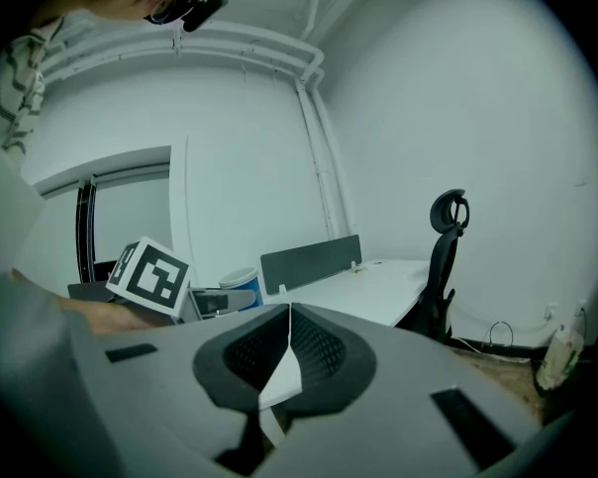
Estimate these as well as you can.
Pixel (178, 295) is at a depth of 12.3 cm.
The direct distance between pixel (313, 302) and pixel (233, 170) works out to 91.3 cm.
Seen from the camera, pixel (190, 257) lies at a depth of 71.1 cm.
